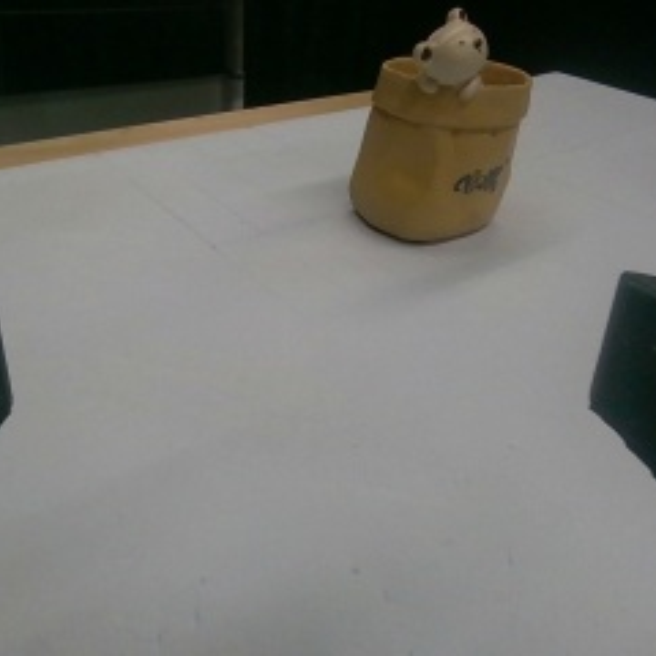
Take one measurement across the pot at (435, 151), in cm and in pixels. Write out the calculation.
Physical span ≈ 7.3 cm
Edge pixels: (413, 243), (453, 92)
Span in the image = √((453 - 413)² + (243 - 92)²) = 156 px
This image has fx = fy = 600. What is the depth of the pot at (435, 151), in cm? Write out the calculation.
Depth = focal length × physical span / span in the image = 600 × 7.3 / 156 = 28.1 cm
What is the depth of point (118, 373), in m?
0.214
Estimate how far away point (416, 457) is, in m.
0.188
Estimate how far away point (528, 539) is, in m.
0.165
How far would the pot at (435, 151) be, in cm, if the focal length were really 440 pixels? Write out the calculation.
Depth = focal length × physical span / span in the image = 440 × 7.3 / 156 = 20.6 cm
